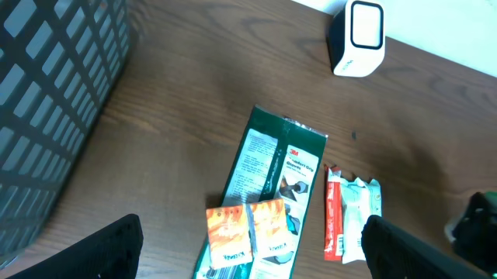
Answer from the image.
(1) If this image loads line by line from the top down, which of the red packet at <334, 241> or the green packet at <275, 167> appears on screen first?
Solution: the green packet
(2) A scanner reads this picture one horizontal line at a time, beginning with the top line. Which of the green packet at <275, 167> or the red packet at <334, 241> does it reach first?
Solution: the green packet
